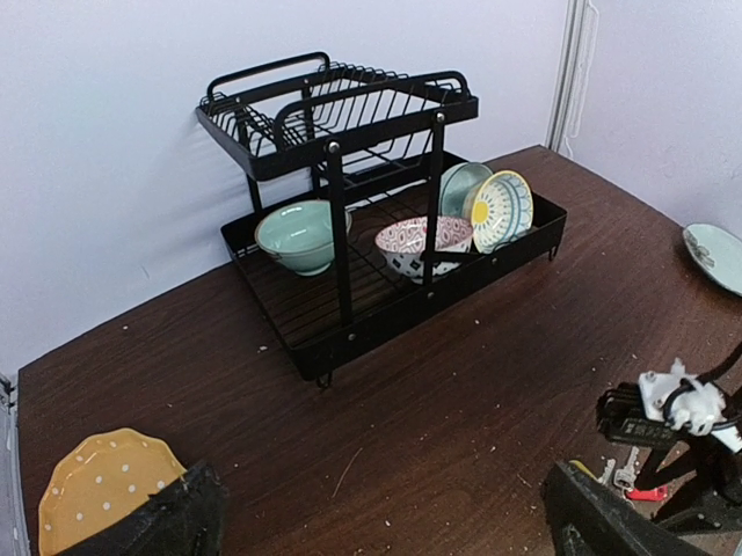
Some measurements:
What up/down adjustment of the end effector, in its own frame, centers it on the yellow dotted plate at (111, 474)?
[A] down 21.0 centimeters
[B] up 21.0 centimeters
A

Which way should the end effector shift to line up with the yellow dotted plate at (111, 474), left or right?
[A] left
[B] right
A

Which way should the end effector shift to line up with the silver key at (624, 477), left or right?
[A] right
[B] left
A

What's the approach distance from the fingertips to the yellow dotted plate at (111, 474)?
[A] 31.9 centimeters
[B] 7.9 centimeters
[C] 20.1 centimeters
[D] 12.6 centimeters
D

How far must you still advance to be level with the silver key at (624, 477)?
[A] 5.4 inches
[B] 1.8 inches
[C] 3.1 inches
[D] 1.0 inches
A

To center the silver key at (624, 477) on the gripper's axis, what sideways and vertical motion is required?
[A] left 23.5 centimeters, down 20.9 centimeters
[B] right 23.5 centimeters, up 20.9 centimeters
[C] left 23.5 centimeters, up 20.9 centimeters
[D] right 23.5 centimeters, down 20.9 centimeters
D

